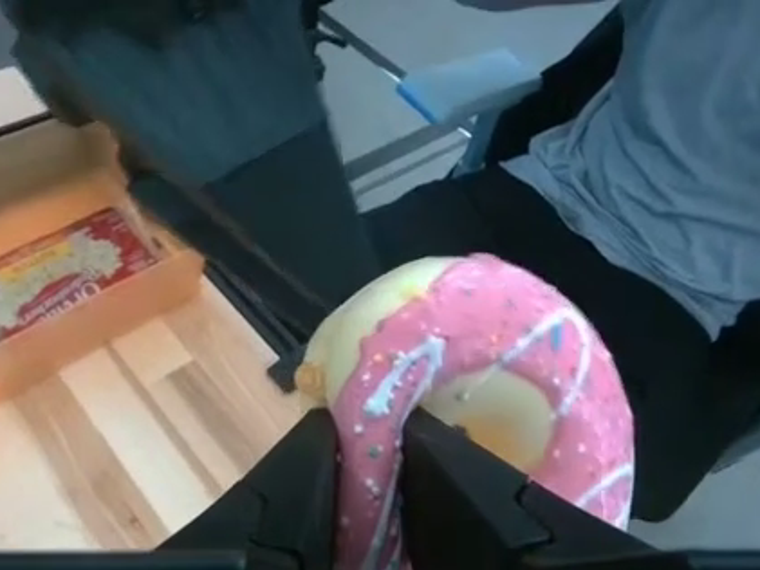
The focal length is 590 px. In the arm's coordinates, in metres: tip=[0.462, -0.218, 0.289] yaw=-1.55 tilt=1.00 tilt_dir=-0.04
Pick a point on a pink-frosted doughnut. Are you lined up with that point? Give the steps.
Pink-frosted doughnut: pixel (490, 318)
Going straight down, the gripper lands at: (369, 432)
Offset right in the picture ≈ 0.019 m
Offset up in the picture ≈ 0.014 m
Picture right, in the arm's axes = (cos(yaw), sin(yaw)) = (cos(-1.55), sin(-1.55)) = (0.021, -1.000)
Picture up, in the arm's axes = (-sin(yaw), cos(yaw)) = (1.000, 0.021)
Move = offset right · picture right + offset up · picture up = 0.019 · (0.021, -1.000) + 0.014 · (1.000, 0.021) = (0.014, -0.019) m
Goal = tip + move = (0.462, -0.218) + (0.014, -0.019) = (0.476, -0.237) m
Distance to move = √(0.014² + (-0.019)²) = 0.024 m
Lined up (within 0.02 m)? 0.024 ≥ 0.02, so no
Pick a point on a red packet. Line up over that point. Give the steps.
Red packet: pixel (37, 280)
Going straight down, the gripper lands at: (369, 432)
Offset right in the picture ≈ -0.211 m
Offset up in the picture ≈ 0.260 m
Picture right, in the arm's axes = (cos(yaw), sin(yaw)) = (cos(-1.55), sin(-1.55)) = (0.021, -1.000)
Picture up, in the arm's axes = (-sin(yaw), cos(yaw)) = (1.000, 0.021)
Move = offset right · picture right + offset up · picture up = -0.211 · (0.021, -1.000) + 0.260 · (1.000, 0.021) = (0.256, 0.216) m
Goal = tip + move = (0.462, -0.218) + (0.256, 0.216) = (0.718, -0.002) m
Distance to move = √(0.256² + 0.216²) = 0.335 m
Lined up before the move (within 0.02 m)? 0.335 ≥ 0.02, so no
